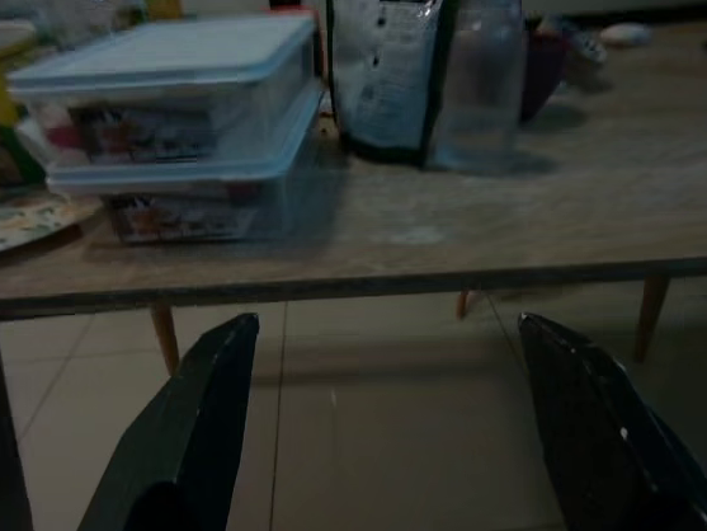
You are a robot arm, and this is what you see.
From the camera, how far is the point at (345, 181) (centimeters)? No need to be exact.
Approximately 38 centimeters.
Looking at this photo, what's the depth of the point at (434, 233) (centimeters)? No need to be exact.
Approximately 31 centimeters.
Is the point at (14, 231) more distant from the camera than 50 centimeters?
No.
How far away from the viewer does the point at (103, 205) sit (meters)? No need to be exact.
Approximately 0.31 meters.
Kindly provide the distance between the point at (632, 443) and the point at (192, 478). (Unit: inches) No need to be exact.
Approximately 2 inches.
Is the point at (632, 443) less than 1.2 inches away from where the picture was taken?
No.
